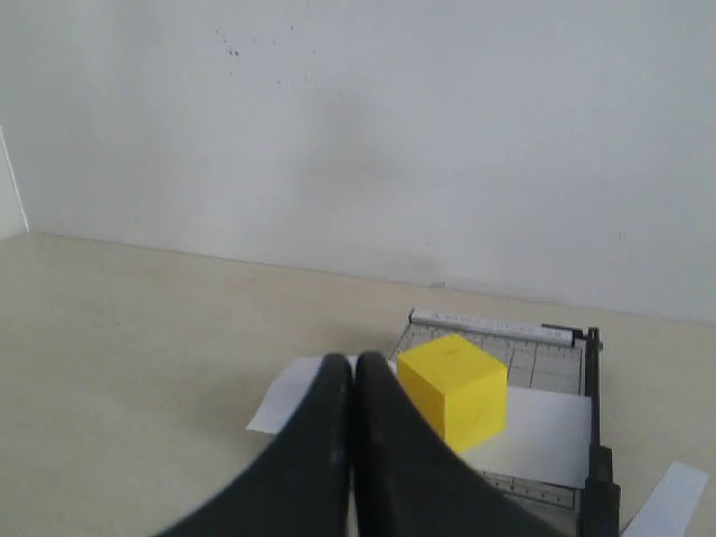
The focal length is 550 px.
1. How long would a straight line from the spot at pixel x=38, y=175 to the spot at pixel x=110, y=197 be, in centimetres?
17.0 centimetres
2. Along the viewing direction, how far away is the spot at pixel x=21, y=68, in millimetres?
That's 918 millimetres.
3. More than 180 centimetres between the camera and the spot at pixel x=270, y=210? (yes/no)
No.
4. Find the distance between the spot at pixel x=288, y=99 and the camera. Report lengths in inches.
28.9 inches from the camera.
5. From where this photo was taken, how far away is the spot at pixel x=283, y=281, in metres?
It's 0.816 metres away.
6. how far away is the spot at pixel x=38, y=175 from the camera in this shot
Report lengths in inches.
40.0 inches, roughly.
